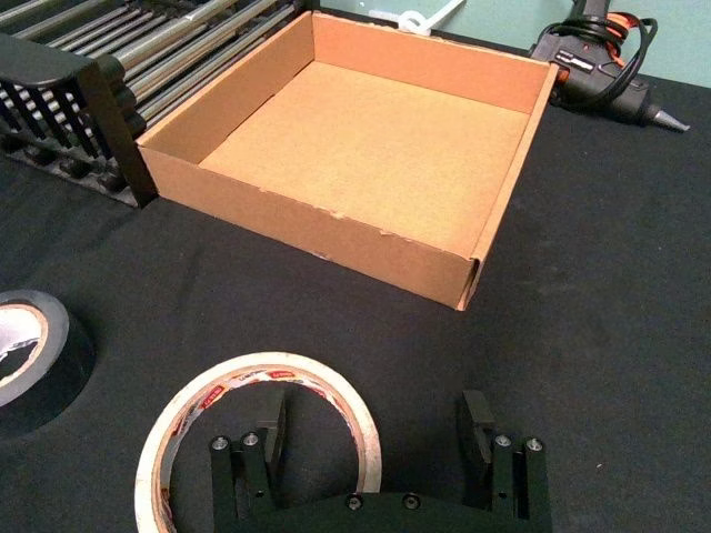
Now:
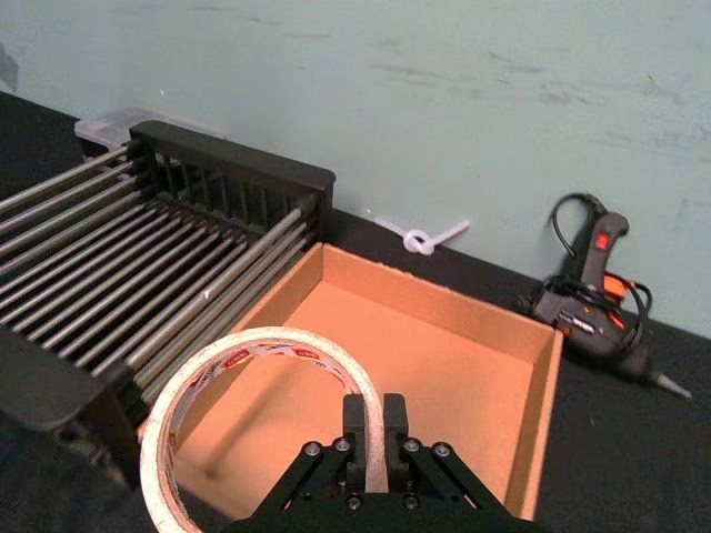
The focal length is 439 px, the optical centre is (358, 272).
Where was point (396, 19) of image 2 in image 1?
out of view
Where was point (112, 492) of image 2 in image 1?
[123, 210]
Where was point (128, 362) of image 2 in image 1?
[117, 57]
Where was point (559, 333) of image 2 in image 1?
[553, 66]
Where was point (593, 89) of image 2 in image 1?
out of view
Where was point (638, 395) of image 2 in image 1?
[634, 133]
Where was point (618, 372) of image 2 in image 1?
[615, 112]
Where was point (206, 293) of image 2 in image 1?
[190, 18]
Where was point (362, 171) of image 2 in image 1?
out of view
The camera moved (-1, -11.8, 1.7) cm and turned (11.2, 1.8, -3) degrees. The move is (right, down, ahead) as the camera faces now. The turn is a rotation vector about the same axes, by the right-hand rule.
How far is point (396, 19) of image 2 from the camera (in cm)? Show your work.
Match in image 1: out of view, so can't triangulate
Depth by eye ≈ 34.6 cm
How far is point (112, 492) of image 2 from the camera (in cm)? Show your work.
Match in image 1: (123, 210)
Lens distortion: small
With the camera's turn undone = (123, 210) rotated by (-11.2, -1.8, 3) degrees = (109, 283)
Disparity in y = 283 − 492 = -209 px
Pixels from centre = 283 − 272 = 11 px
Depth = (focal length × move down − pixels from centre × move ahead) / disparity = (439 × (-11.8) − 11 × 1.7) / (-209) = (-5180.2 − 18.7) / (-209) = -5198.9 / (-209) = 24.9 cm
